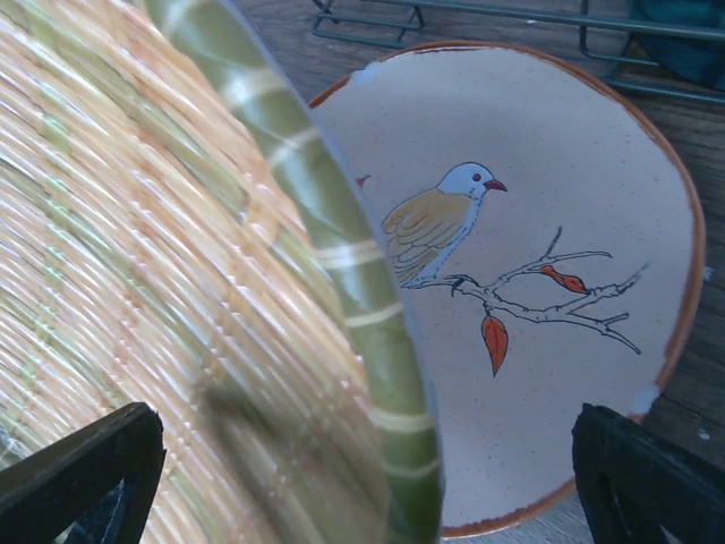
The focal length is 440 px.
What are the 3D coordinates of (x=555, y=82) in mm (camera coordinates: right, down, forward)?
(73, -71, 164)

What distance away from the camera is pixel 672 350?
13.1 centimetres

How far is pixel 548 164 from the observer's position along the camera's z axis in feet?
0.57

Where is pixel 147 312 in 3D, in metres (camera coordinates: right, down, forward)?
(-0.051, 0.010, 0.105)

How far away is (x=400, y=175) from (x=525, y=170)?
5.6 centimetres

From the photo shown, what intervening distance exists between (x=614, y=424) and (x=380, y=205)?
0.15 m

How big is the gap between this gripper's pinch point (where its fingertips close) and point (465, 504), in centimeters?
7.6

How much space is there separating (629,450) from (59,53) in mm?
125

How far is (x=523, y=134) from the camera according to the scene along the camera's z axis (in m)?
0.18

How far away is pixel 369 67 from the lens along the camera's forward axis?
214 mm

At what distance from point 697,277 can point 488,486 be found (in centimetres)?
9.3

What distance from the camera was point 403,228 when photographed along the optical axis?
20.0 cm

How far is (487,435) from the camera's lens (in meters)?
0.16

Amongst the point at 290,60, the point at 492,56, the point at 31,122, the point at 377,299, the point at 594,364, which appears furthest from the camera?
the point at 290,60

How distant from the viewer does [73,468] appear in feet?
0.22

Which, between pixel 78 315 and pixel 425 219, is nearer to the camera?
pixel 78 315

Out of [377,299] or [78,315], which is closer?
[377,299]

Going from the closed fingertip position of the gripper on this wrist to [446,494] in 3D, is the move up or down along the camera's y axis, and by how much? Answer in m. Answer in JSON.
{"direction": "down", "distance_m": 0.043}

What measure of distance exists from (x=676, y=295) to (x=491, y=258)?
0.208 ft

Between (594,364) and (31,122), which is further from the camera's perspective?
(594,364)

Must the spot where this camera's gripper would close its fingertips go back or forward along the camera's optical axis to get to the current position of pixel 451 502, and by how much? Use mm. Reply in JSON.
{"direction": "forward", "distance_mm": 55}

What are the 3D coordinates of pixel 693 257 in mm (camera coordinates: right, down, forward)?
(103, -4, 135)

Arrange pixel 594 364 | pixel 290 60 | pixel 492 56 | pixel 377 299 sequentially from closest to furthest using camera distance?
pixel 377 299 < pixel 594 364 < pixel 492 56 < pixel 290 60

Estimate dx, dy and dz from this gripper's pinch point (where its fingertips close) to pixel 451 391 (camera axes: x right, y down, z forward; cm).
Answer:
(3.4, 1.2, 7.6)

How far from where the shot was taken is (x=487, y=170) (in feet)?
0.62

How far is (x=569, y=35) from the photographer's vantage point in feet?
0.69
